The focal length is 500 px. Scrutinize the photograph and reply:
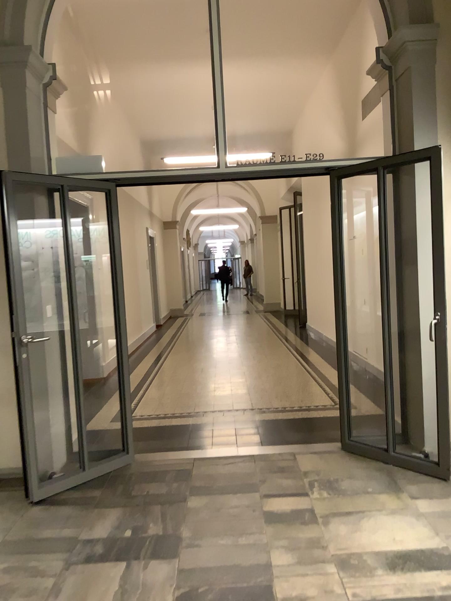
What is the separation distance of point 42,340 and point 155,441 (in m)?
1.29

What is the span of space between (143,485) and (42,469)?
75 cm

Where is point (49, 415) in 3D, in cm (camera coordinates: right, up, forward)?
(-128, -84, 362)

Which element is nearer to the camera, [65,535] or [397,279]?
[65,535]

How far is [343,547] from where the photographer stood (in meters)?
2.53

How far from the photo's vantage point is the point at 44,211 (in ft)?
12.1

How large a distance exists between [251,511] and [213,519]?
23 centimetres

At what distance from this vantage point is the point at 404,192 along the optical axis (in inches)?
138

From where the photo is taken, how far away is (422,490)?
10.1 ft

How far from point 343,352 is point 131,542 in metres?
2.00

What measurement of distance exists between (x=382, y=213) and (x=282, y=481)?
75.6 inches

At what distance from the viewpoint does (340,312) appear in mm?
3809

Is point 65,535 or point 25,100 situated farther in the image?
point 25,100

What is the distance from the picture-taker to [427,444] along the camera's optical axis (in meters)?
3.60

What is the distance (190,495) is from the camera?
3180 millimetres

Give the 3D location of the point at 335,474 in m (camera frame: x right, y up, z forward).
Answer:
(0.74, -1.18, 3.37)

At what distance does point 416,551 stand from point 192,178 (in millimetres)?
2791

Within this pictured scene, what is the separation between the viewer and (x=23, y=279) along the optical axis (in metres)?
3.35

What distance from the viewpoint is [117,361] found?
3.78 m

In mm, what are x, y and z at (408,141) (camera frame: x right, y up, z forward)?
(1310, 1135, 3607)
